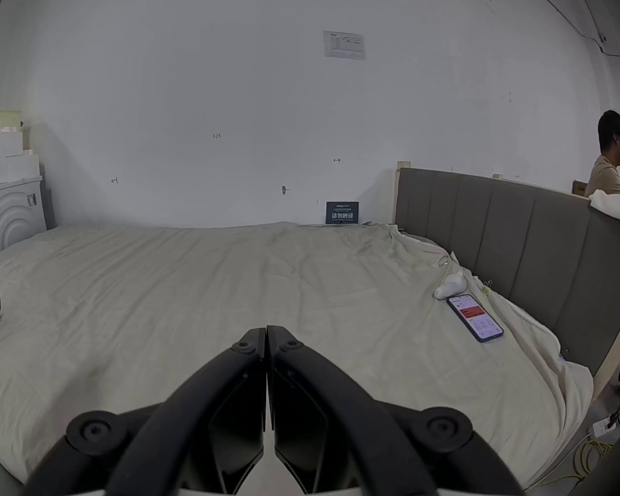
Looking at this photo, what's the depth of the point at (62, 189) in centimeters?

98.2 centimeters

Find the depth of the point at (287, 93). (in centimeters)

103.9 centimeters

Find the distance between the point at (299, 152) and the camera. (in centimeters)

114.9 centimeters

Figure out whether the point at (444, 81) or the point at (434, 310) is nearer the camera.

the point at (434, 310)

